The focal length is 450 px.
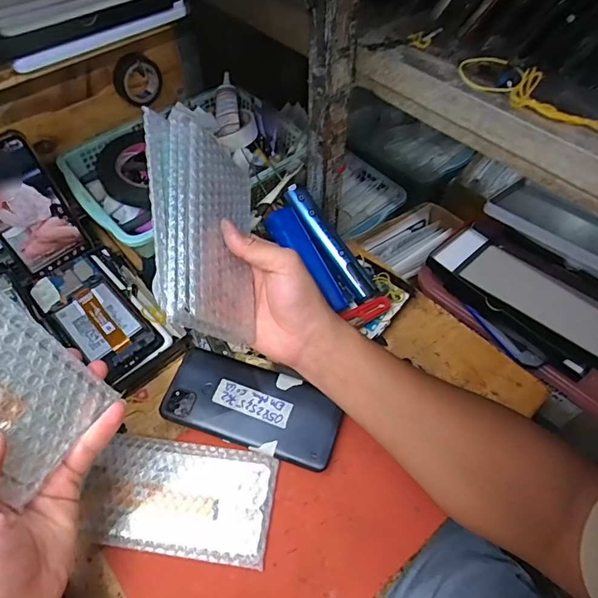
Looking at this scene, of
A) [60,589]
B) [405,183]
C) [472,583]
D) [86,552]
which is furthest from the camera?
[405,183]

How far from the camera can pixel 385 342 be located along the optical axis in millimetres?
476

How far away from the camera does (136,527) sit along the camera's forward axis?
0.36 m

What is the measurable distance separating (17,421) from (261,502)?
0.20 metres

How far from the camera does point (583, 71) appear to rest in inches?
12.79

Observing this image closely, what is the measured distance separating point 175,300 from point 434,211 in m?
0.51

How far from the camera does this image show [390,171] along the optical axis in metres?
0.82

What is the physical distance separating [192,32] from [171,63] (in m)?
0.04

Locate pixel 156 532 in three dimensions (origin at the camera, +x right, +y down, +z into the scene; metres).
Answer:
(-0.115, 0.188, 0.360)

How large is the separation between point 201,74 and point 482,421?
1.788 ft

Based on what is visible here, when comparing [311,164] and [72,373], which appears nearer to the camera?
[72,373]

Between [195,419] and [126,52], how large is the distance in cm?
42.4

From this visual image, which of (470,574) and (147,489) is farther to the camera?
(470,574)

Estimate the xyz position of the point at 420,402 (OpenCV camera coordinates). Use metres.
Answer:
(0.096, 0.082, 0.354)

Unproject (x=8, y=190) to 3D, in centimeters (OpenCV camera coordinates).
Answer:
(-28.6, -10.7, 43.9)

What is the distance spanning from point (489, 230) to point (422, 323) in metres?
0.16

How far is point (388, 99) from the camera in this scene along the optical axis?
1.306 feet

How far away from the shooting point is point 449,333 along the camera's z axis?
47.7 centimetres

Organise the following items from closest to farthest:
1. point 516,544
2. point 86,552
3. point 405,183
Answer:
point 516,544 → point 86,552 → point 405,183

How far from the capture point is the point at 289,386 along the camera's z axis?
42.3 cm

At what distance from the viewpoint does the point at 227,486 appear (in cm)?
38.3

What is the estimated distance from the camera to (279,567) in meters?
0.35
